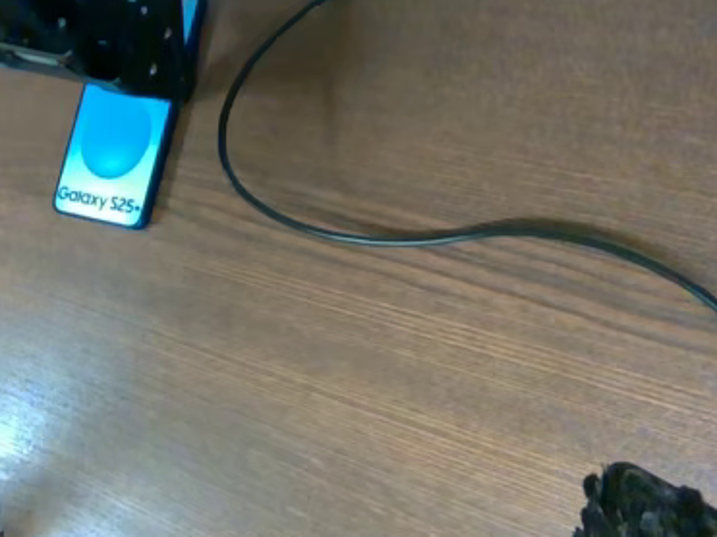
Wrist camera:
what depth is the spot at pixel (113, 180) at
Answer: 15.0 in.
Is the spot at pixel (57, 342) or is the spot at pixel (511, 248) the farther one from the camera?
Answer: The spot at pixel (57, 342).
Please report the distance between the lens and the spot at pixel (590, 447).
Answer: 11.7 in.
